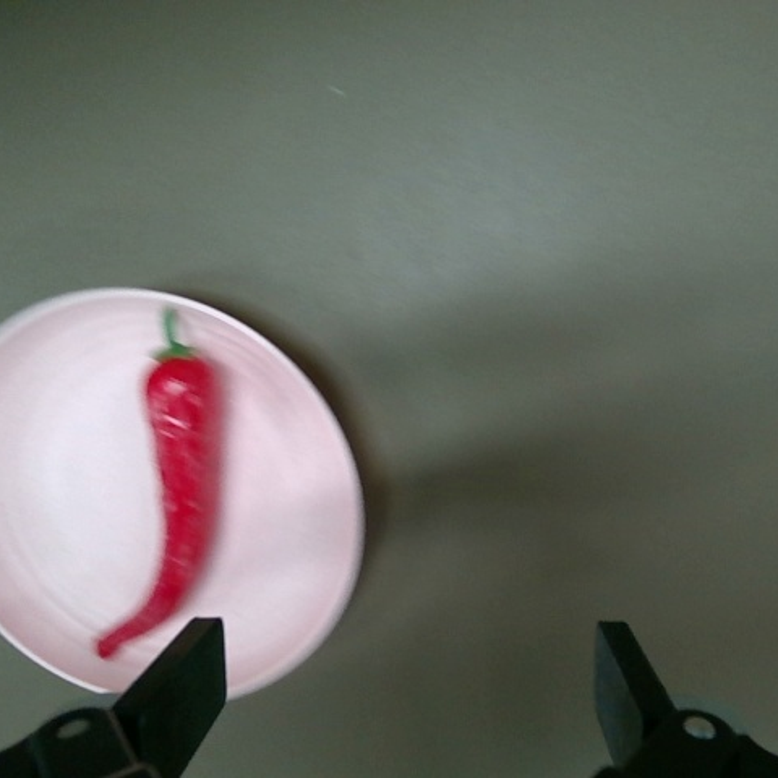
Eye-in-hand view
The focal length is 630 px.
### Sideways adjustment for the pink plate located at <28, 534>, in cm? Roughly is fine. Number only. Count right as positive.
-20

### How far forward must the end effector still travel before its fingertips draw even with the pink plate located at <28, 534>, in cm? Roughly is fine. Number only.
14

